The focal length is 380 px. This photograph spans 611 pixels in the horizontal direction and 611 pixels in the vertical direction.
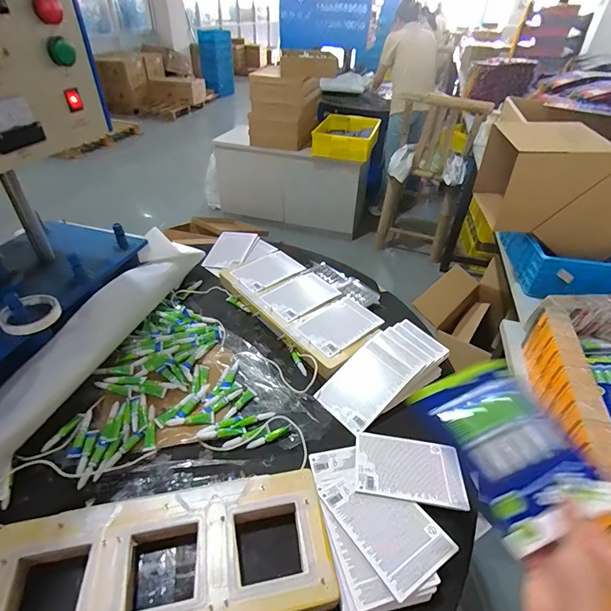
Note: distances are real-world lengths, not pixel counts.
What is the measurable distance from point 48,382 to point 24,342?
0.078m

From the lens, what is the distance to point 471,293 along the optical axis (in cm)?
159.3

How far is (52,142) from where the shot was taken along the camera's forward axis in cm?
55.6

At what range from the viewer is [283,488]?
0.553 m

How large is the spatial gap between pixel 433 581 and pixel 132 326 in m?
0.684

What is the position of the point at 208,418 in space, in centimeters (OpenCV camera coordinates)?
(-17.2, 20.1, 67.0)

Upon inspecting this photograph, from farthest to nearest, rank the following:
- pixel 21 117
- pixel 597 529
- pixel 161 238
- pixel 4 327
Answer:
pixel 161 238 → pixel 4 327 → pixel 21 117 → pixel 597 529

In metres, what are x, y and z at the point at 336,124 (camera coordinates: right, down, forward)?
(0.216, -1.262, 2.634)

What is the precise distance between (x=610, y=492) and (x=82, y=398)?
769 millimetres

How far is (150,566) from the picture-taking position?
19.91 inches

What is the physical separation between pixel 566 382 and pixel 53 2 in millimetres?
1003

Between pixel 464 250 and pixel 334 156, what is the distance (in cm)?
108.1

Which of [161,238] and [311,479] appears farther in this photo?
[161,238]

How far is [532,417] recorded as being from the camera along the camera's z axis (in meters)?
0.396

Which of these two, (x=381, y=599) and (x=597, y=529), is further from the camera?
(x=381, y=599)

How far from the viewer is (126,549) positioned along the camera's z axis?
482 millimetres

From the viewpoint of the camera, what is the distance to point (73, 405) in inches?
26.44

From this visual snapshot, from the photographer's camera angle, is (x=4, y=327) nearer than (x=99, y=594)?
No

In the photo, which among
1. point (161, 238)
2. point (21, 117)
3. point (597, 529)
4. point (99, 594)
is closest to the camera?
point (597, 529)

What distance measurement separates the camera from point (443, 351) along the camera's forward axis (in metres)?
0.757

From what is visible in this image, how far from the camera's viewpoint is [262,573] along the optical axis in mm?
487

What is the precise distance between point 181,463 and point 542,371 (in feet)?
2.218

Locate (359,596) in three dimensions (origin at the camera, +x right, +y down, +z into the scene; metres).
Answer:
(0.066, 0.356, 0.463)
